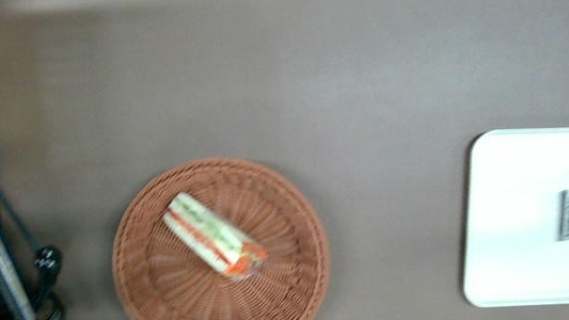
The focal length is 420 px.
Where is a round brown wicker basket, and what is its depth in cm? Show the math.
Location: (209, 318)
Opposite edges: (113, 262), (329, 262)
Size in the image = 329 − 113 = 216 px
Real size ≈ 29.5 cm
Depth = focal length × real size / size in the image = 420 × 29.5 / 216 = 57.4 cm
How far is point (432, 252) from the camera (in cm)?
61.9
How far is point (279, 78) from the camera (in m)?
0.579
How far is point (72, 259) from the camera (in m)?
0.616
